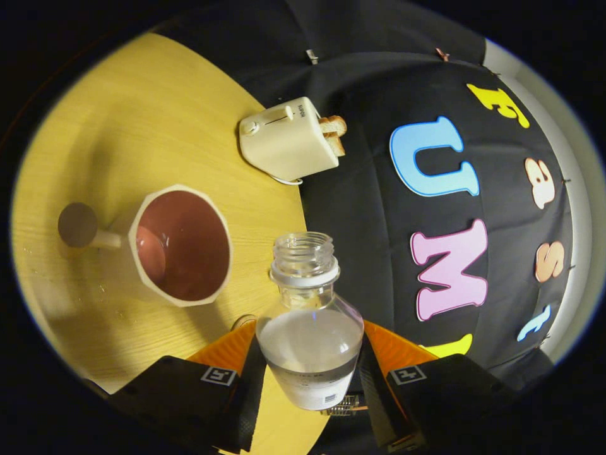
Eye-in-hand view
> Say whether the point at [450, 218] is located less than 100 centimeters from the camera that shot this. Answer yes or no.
Yes
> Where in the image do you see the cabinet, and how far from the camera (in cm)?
I'd need a view that shows the cabinet, and this one doesn't.
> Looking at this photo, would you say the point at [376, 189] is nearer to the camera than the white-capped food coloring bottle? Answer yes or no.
This image doesn't seem to have a white-capped food coloring bottle in it.
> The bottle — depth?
9.2 centimeters or so.
